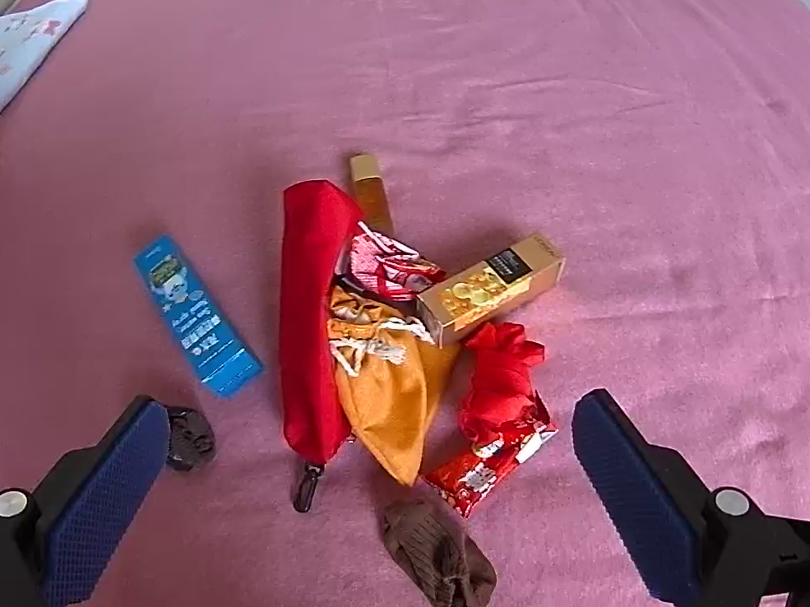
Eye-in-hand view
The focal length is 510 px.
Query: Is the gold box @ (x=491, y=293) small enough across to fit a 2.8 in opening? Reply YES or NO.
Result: YES.
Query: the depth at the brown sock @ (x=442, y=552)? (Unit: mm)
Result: Approximately 294 mm.
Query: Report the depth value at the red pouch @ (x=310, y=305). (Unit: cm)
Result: Approximately 32.6 cm.
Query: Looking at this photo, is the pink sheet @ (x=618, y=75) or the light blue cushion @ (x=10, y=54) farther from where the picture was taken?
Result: The light blue cushion.
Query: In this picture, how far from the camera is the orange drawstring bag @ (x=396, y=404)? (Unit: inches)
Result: Approximately 13.9 in.
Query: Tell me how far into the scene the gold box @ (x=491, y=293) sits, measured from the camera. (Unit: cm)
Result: Approximately 37.5 cm.
